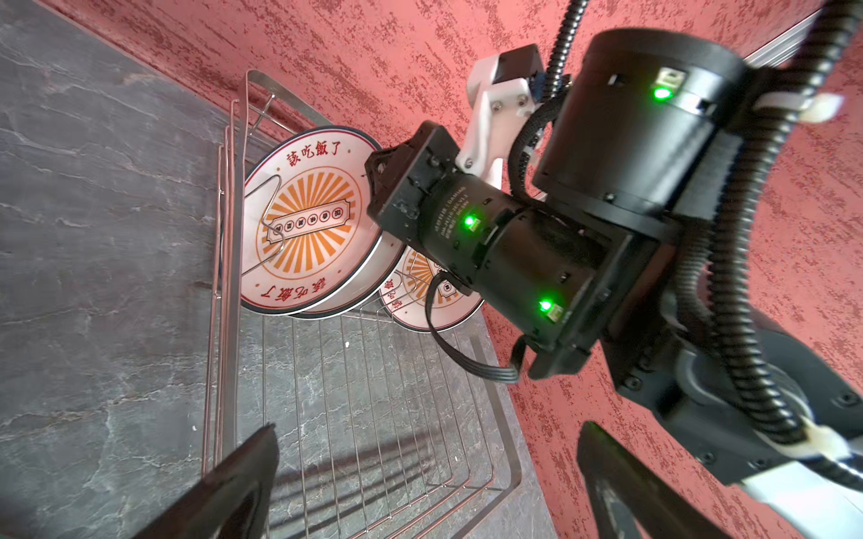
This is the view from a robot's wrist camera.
How far in the gripper's pointing direction does the white plate near <307, 223> lie beyond the fingertips in inches?
8.0 in
How far is the white plate near <307, 223> laterally from where the fingertips are in inches?
Left: 4.4 in
